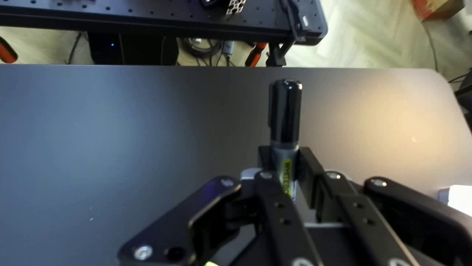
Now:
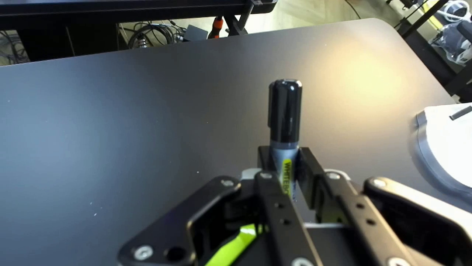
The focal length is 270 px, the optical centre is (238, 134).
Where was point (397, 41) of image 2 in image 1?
[447, 99]
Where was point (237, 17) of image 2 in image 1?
[280, 45]
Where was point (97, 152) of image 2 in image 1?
[112, 159]
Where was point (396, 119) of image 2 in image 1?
[415, 186]
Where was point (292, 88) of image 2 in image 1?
moved
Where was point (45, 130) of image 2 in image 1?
[74, 131]
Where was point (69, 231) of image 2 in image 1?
[71, 225]
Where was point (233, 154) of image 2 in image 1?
hidden
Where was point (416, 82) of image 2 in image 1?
[454, 150]
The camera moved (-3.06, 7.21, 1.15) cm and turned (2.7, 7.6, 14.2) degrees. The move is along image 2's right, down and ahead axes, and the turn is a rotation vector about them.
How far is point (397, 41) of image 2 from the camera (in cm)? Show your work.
Same point in image 1: (447, 99)
Lens distortion: small
Corrected for the turn = (447, 99) rotated by (-2.7, -7.6, -14.2) degrees = (382, 73)
Parallax in y = 73 − 41 = 32 px
Pixels from centre = 73 − 134 = -61 px
Depth = (focal length × move down − pixels from centre × move ahead) ÷ parallax = (270 × 7.21 − (-61) × 1.15) ÷ 32 = (1946.7 − (-70.15)) ÷ 32 = 2016.85 ÷ 32 = 63.0 cm
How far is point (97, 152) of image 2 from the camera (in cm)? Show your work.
Same point in image 1: (112, 159)
Lens distortion: small
Corrected for the turn = (112, 159) rotated by (-2.7, -7.6, -14.2) degrees = (77, 212)
Parallax in y = 212 − 152 = 60 px
Pixels from centre = 212 − 134 = 78 px
Depth = (focal length × move down − pixels from centre × move ahead) ÷ parallax = (270 × 7.21 − 78 × 1.15) ÷ 60 = (1946.7 − 89.7) ÷ 60 = 1857 ÷ 60 = 30.9 cm
